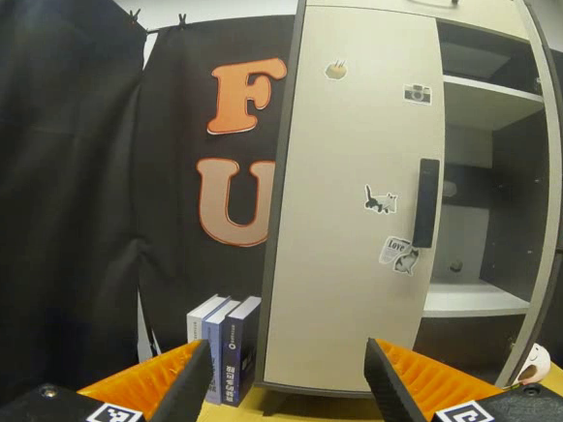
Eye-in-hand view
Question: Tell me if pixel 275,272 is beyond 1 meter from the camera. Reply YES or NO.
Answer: NO.

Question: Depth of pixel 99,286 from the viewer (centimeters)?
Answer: 95.3

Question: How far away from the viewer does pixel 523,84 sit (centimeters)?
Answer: 47.2

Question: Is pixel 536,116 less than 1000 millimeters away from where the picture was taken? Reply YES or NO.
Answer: YES.

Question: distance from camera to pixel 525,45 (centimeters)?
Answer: 41.8

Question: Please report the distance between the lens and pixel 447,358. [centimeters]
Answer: 47.1

